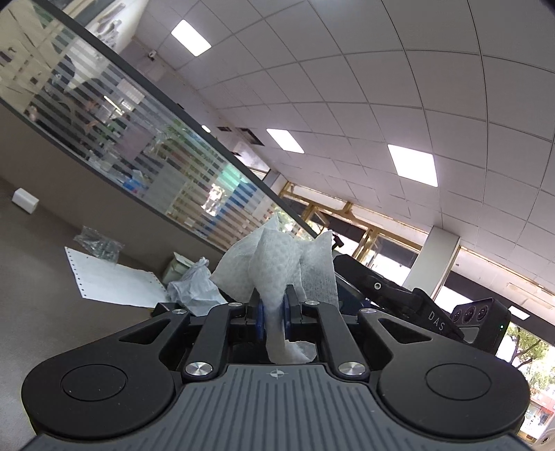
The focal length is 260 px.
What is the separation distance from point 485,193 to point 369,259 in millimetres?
2567

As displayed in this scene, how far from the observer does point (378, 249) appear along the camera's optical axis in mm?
4331

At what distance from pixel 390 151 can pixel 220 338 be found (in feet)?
9.616

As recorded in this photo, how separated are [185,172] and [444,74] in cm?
180.6

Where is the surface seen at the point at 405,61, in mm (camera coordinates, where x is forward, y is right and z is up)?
(1405, 931, 1233)

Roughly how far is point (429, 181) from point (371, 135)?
83.5 centimetres

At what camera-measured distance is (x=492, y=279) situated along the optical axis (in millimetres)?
2982

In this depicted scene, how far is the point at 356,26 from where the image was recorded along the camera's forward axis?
137.0 centimetres

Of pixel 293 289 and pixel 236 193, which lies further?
pixel 236 193

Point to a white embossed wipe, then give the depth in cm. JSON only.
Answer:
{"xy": [277, 271], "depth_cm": 12.5}

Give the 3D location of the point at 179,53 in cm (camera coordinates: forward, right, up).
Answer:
(308.4, -149.6, 275.4)

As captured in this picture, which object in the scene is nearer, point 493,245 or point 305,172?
point 493,245

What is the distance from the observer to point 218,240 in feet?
2.184

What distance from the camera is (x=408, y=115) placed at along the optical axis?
1902mm

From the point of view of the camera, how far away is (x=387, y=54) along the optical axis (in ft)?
4.755

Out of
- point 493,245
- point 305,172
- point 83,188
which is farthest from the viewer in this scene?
point 305,172

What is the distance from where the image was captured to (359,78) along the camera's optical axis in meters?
1.893

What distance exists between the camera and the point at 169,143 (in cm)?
50.0
